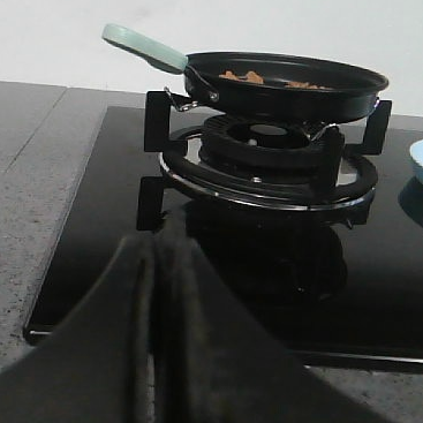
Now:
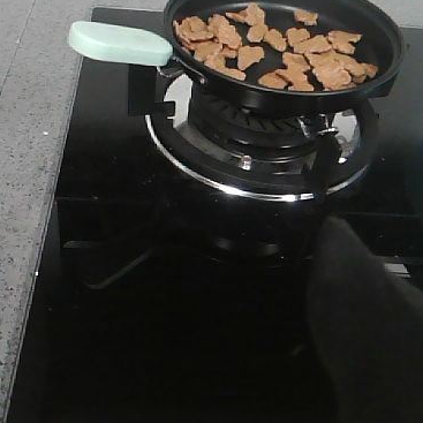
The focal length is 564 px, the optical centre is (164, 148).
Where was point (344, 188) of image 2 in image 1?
[350, 206]
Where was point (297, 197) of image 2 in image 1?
[307, 208]
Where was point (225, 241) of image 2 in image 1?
[241, 232]
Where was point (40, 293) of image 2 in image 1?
[61, 254]
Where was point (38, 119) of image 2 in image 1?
[59, 162]
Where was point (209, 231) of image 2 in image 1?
[224, 226]
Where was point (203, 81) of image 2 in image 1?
[214, 96]
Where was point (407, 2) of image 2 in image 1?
hidden
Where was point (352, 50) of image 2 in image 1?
hidden
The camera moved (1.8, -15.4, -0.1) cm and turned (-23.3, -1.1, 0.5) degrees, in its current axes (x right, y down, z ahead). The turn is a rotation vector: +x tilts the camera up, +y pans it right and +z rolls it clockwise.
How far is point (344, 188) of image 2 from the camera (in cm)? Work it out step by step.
In image 1: (350, 206)
Lens distortion: small
Corrected for the turn = (350, 206) rotated by (23.3, 1.1, -0.5) degrees = (370, -31)
Shift in y = -31 − 188 = -219 px
Pixels from centre = -31 − 148 = -179 px
Depth = (focal length × move down − pixels from centre × move ahead) ÷ shift = (564 × (-15.4) − (-179) × (-0.1)) ÷ (-219) = (-8685.6 − 17.9) ÷ (-219) = -8703.5 ÷ (-219) = 39.7 cm
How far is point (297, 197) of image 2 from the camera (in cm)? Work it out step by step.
In image 1: (307, 208)
Lens distortion: small
Corrected for the turn = (307, 208) rotated by (23.3, 1.1, -0.5) degrees = (324, -29)
Shift in y = -29 − 197 = -226 px
Pixels from centre = -29 − 148 = -177 px
Depth = (focal length × move down − pixels from centre × move ahead) ÷ shift = (564 × (-15.4) − (-177) × (-0.1)) ÷ (-226) = (-8685.6 − 17.7) ÷ (-226) = -8703.3 ÷ (-226) = 38.5 cm
